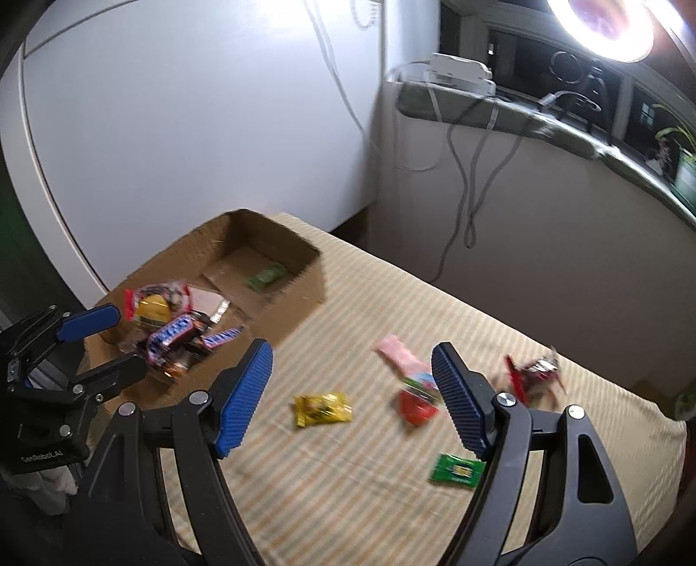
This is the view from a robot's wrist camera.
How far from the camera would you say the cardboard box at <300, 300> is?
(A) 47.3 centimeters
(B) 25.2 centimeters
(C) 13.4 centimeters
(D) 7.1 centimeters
B
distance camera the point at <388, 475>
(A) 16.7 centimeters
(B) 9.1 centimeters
A
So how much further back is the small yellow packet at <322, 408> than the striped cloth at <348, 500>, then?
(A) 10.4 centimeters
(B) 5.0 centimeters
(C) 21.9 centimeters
B
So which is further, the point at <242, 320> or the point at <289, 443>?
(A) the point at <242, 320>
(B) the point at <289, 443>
A
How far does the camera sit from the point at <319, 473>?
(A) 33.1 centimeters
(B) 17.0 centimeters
B
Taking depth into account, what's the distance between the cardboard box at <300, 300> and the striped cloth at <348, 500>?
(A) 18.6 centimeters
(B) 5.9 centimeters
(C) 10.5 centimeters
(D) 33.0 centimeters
A
